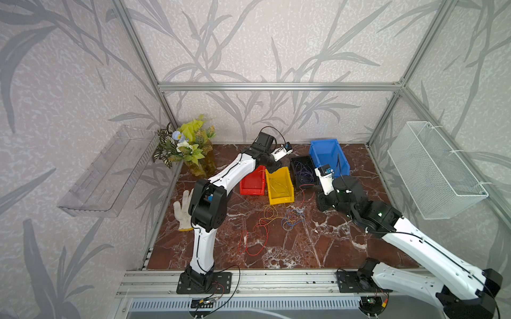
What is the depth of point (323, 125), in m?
1.19
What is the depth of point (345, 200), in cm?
52.5
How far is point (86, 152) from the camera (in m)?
0.62
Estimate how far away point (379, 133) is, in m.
1.17
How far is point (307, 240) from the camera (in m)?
0.86
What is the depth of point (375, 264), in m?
0.66
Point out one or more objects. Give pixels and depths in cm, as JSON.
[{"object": "white wire mesh basket", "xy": [439, 188], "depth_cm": 63.2}, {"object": "artificial plant in vase", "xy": [190, 143], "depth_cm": 90.2}, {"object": "aluminium front rail", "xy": [147, 282], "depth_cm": 76.8}]
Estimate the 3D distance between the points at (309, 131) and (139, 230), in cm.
101.8
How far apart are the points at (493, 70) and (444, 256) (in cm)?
59.7
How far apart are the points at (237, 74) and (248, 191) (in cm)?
56.3
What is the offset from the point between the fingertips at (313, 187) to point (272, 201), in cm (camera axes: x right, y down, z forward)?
-14.8, 9.6, 21.0
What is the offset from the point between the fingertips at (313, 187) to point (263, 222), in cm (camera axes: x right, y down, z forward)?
-18.9, 18.6, 17.3
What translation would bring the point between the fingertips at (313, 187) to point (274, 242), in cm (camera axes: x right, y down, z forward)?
-14.1, 25.8, 12.5
